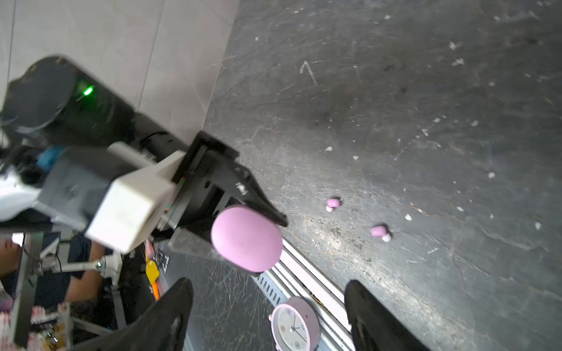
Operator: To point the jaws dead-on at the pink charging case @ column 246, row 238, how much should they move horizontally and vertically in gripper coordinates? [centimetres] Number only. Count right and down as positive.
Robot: -1.6, 2.1
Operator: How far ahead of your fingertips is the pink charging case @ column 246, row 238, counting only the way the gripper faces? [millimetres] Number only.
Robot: 53
